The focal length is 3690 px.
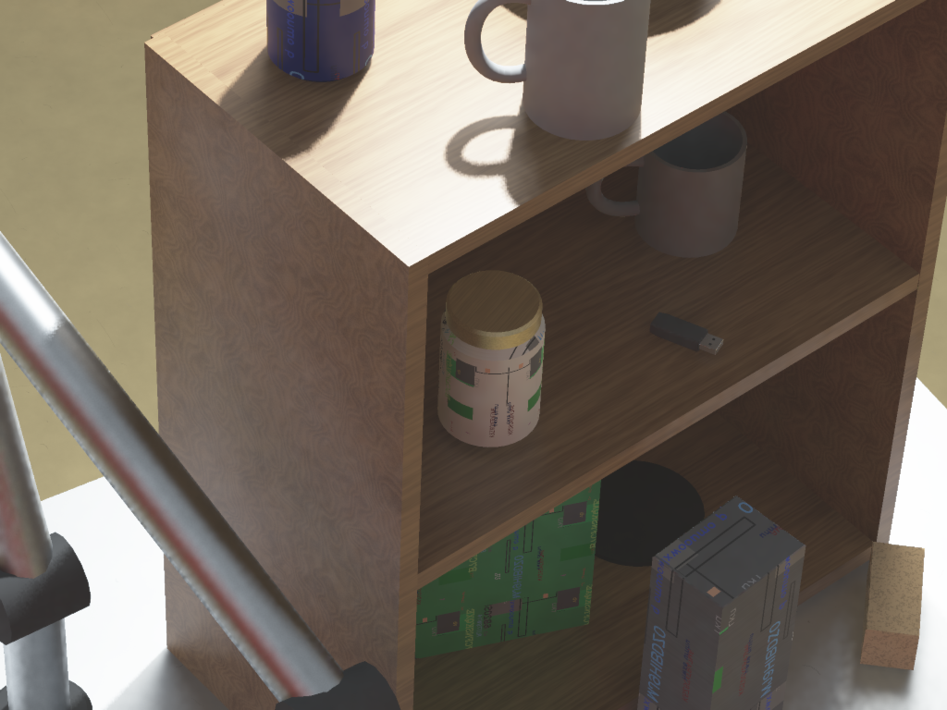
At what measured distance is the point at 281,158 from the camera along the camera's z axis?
2124 millimetres

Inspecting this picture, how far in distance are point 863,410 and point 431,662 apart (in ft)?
1.149

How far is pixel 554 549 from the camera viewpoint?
2.520 m

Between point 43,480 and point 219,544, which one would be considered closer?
point 219,544

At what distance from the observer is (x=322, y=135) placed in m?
2.140

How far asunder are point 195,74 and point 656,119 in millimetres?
272

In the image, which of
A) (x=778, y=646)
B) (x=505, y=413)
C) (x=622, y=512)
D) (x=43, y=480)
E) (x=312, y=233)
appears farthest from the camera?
(x=43, y=480)

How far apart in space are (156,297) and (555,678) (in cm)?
42.4

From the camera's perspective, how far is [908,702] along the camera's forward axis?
2566mm

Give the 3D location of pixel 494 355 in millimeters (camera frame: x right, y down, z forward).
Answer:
(13, 0, 2274)

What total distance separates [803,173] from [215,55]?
0.505 m

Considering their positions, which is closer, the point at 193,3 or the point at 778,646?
the point at 778,646

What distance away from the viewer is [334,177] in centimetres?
211.3

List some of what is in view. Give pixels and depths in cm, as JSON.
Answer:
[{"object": "box", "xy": [892, 605], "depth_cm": 258.0}, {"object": "mug", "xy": [687, 190], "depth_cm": 242.7}]

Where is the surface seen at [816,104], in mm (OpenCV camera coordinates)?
(229, -168, 2471)

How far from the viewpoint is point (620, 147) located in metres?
2.141

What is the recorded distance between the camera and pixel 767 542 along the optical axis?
2430 mm

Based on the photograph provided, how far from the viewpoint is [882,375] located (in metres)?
2.552
